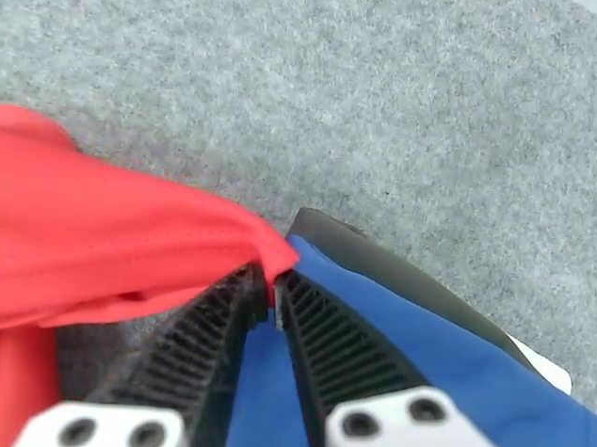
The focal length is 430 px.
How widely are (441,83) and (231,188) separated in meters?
0.126

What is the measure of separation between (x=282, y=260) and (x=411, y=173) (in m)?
0.114

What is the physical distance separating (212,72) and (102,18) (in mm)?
50

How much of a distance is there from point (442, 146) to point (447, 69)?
0.042 metres

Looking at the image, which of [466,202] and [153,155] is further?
[466,202]

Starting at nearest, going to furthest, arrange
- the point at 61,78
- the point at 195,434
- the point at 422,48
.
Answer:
1. the point at 195,434
2. the point at 61,78
3. the point at 422,48

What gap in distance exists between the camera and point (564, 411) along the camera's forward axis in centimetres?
15.9

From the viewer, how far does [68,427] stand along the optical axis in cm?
7.2

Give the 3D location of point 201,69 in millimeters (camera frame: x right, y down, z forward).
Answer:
(-44, -70, 194)

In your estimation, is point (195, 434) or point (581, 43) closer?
point (195, 434)

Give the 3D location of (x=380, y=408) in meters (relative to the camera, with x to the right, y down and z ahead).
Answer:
(0.015, 0.033, 0.077)

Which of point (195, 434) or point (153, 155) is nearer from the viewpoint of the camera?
point (195, 434)

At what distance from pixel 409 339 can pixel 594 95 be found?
0.205 metres

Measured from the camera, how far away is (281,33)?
0.204m

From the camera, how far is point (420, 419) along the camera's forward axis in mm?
78

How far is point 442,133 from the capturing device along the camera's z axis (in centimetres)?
22.8

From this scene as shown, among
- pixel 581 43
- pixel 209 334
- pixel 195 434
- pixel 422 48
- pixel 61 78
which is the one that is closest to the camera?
pixel 195 434

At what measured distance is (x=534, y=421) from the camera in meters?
0.158

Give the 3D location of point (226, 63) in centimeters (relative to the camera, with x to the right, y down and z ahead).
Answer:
(-3.3, -7.4, 19.7)

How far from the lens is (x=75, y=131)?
180mm

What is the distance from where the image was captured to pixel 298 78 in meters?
0.207

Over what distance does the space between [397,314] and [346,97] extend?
11.2cm

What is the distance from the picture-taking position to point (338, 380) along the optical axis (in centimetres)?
8.9
